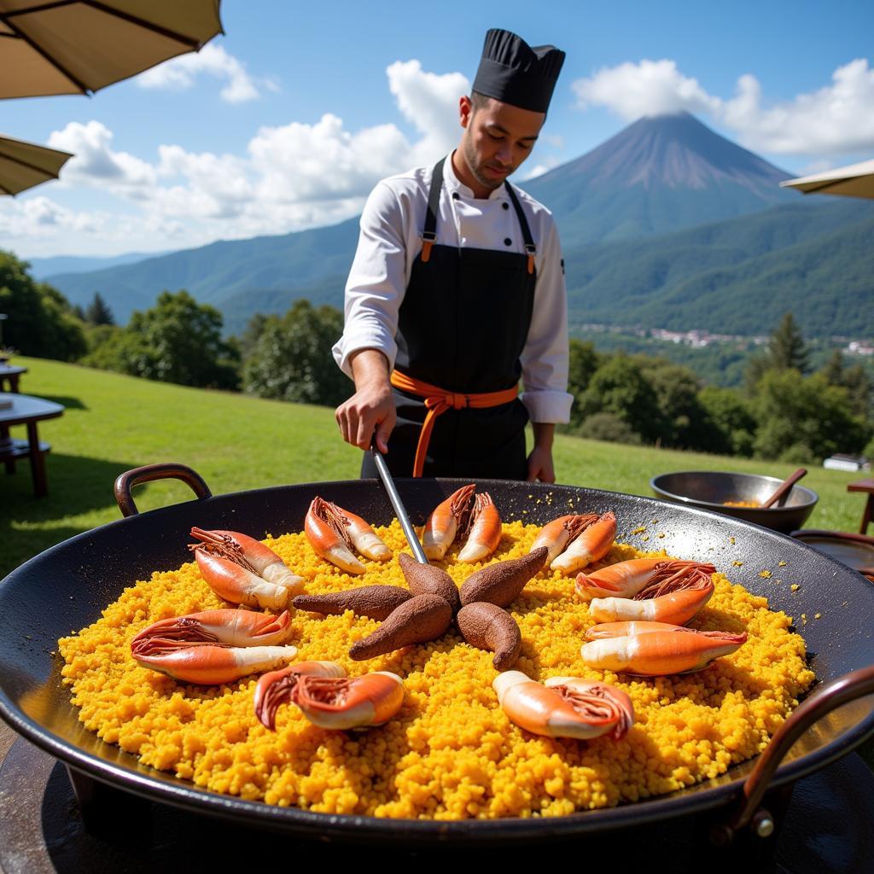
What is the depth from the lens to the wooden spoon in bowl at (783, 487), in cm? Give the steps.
Opposite edges: (805, 468), (766, 509)
Real size parallel to the image plane ≈ 22.9 cm
Apparent size = √((805 − 766)² + (509 − 468)²) = 57 px
Focal length ≈ 660 px
Depth = focal length × real size ÷ apparent size = 660 × 22.9 ÷ 57 = 265.2 cm
